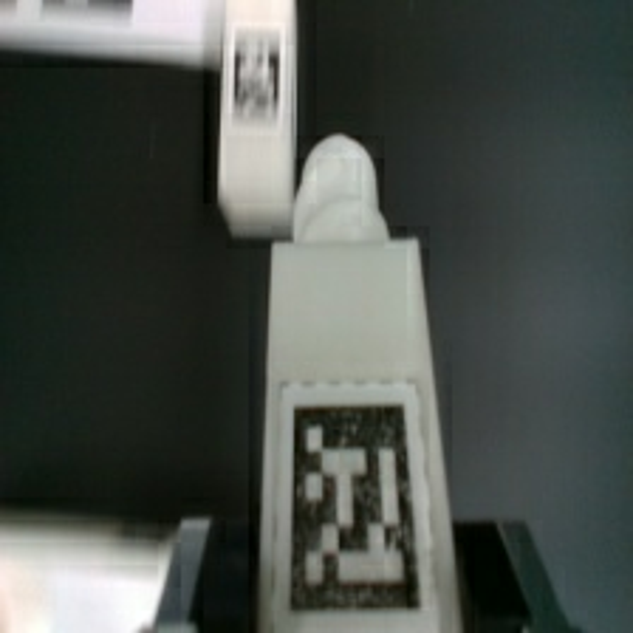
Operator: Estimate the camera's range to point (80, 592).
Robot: About 19.4 centimetres.
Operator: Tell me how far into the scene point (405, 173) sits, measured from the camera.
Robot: 21.8 centimetres, roughly.
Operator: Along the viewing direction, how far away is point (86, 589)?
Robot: About 19.4 centimetres from the camera.
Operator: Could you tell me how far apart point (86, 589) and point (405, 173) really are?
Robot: The distance is about 17.9 centimetres.
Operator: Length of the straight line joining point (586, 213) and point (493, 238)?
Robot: Somewhere around 4.6 centimetres.
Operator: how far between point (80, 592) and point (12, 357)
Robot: The distance is about 7.1 centimetres.
